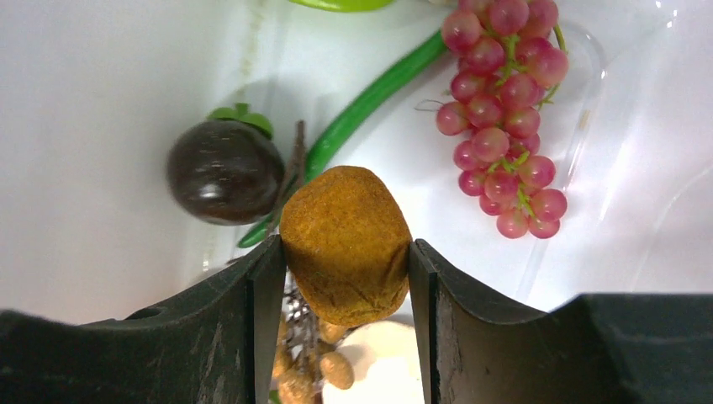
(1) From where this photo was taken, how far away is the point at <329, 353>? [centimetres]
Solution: about 21.3 centimetres
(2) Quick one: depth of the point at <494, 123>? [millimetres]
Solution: about 191 millimetres
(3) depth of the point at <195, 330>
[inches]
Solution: about 2.7 inches
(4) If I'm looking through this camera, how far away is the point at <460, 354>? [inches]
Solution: about 2.9 inches
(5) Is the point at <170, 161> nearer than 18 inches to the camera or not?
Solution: yes
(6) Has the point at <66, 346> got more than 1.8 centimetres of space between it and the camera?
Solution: yes
